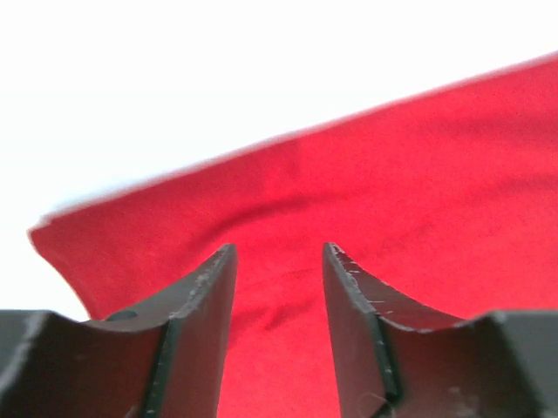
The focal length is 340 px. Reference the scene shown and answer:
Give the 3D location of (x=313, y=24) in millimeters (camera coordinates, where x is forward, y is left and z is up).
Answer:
(173, -16, 96)

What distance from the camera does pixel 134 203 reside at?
0.18 metres

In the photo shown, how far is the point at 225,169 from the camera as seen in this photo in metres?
0.19

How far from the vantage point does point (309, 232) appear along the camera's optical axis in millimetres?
209

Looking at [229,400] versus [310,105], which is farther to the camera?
[229,400]

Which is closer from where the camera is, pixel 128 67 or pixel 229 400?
pixel 128 67

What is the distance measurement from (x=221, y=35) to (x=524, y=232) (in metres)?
0.24

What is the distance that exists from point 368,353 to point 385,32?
170mm

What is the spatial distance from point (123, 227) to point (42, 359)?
0.17m

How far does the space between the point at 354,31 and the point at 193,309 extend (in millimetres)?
164

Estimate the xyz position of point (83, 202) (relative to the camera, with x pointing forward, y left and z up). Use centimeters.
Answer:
(17.9, 10.5, 0.5)

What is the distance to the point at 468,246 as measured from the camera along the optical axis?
237mm

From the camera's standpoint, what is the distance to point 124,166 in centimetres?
17.7

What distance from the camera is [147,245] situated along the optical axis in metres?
0.19

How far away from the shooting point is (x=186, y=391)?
75 millimetres

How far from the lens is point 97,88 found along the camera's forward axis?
16.4cm

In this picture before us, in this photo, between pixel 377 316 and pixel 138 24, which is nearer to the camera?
pixel 377 316

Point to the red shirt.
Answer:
(418, 192)
